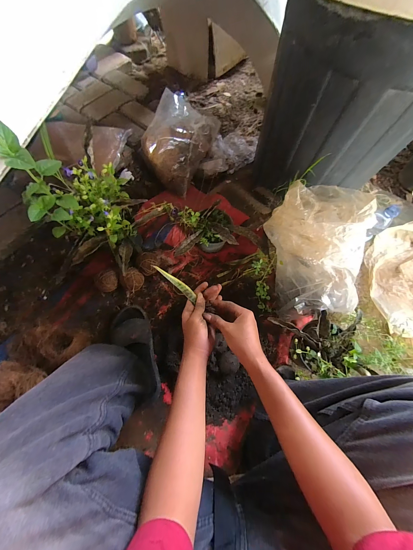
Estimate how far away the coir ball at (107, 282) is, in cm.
67.5
